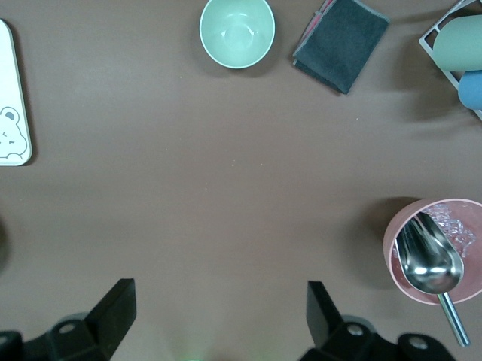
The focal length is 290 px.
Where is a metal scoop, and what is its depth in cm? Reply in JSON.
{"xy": [432, 265], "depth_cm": 51.2}
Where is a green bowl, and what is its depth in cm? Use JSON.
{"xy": [236, 28], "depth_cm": 49.7}
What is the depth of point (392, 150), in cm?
54.6
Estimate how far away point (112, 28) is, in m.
0.514
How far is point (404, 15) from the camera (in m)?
0.496
